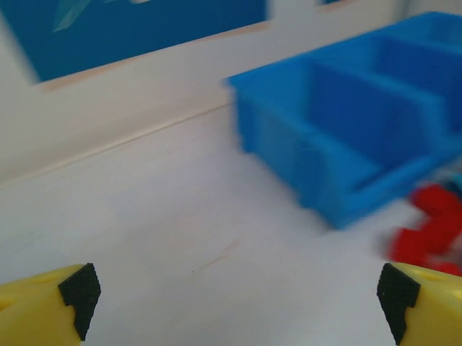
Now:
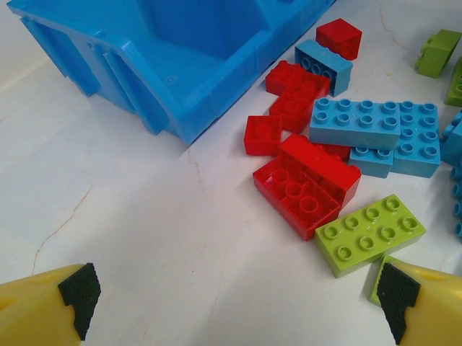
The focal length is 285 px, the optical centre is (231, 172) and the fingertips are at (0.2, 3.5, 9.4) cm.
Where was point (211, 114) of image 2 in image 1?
[364, 213]
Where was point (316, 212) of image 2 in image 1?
out of view
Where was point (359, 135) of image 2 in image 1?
out of view
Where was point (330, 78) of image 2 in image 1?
out of view
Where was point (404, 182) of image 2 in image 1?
out of view
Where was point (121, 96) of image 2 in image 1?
[293, 173]
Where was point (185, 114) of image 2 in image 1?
[352, 210]
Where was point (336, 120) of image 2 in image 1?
out of view
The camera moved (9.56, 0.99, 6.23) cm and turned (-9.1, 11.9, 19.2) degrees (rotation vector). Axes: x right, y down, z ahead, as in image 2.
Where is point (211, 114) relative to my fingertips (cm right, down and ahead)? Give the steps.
Same point in image 1: (364, 213)
Lens distortion: small
Corrected for the turn = (364, 213) rotated by (9.1, -11.9, -19.2) degrees = (297, 134)
Parallax in x = 297 - 211 = 86 px
Pixels from centre = 297 - 231 = 66 px
Depth = (focal length × move right - pixels from centre × move ahead) / parallax = (285 × 9.56 - 66 × 6.23) / 86 = (2724.6 - 411.18) / 86 = 2313.42 / 86 = 26.9 cm
Right of the camera = (x - centre x) × depth / focal length = (211 - 231) × 26.9 / 285 = -1.9 cm
Down from the camera = (y - centre y) × depth / focal length = (114 - 172) × 26.9 / 285 = -5.5 cm
From the fingertips = (right, down, depth) - fingertips = (-1.9, -5.5, 26.9) - (0.2, 3.5, 9.4) = (-2.1, -9.0, 17.5) cm
If I closed now, would that point be between the fingertips? no
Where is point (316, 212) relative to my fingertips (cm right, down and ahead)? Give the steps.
Same point in image 1: out of view, so can't triangulate
Depth by eye ≈ 19.9 cm
Right of the camera = (x - centre x) × depth / focal length = (316 - 231) × 19.9 / 285 = 5.9 cm
Down from the camera = (y - centre y) × depth / focal length = (212 - 172) × 19.9 / 285 = 2.8 cm
From the fingertips = (right, down, depth) - fingertips = (5.9, 2.8, 19.9) - (0.2, 3.5, 9.4) = (5.7, -0.7, 10.5) cm
If I closed now, would that point be between the fingertips? no
